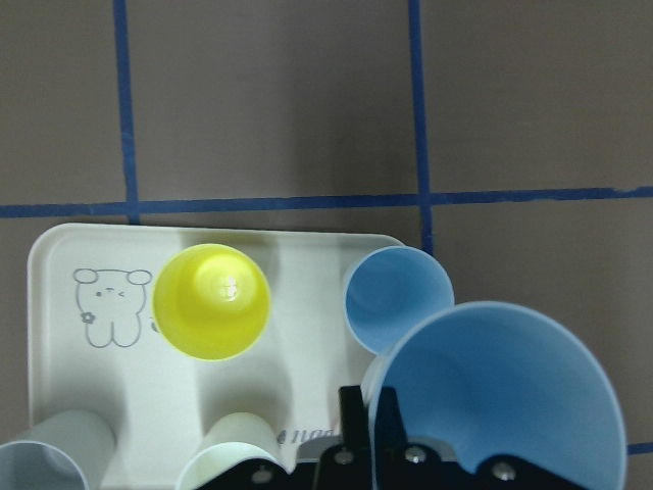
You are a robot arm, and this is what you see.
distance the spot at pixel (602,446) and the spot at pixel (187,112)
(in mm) 350
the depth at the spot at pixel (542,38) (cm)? 41.1
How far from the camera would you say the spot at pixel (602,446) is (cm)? 15.0
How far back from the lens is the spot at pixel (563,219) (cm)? 42.1
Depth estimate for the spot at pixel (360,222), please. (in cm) 39.8
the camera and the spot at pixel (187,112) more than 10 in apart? yes
